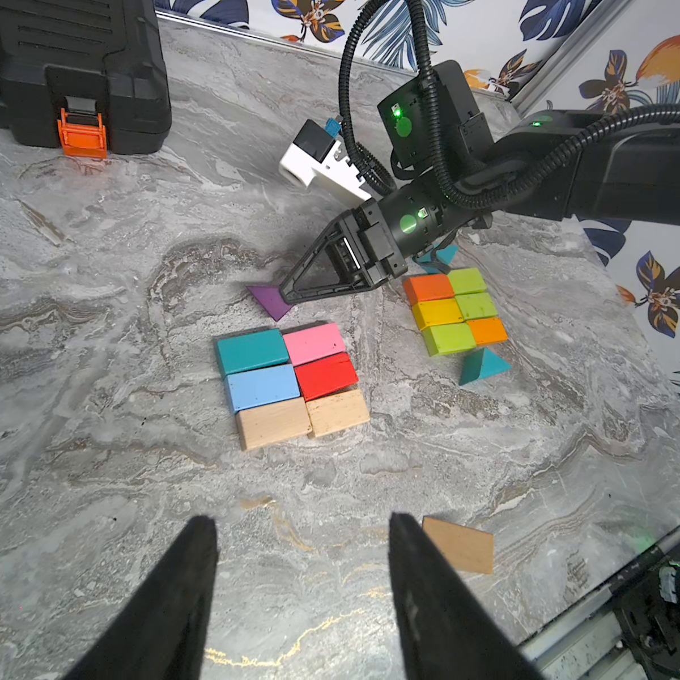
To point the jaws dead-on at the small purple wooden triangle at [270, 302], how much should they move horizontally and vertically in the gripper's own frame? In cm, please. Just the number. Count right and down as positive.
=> (-3.3, 6.2)
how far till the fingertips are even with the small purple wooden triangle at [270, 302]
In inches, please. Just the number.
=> 10.8
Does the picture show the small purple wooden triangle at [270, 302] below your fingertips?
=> no
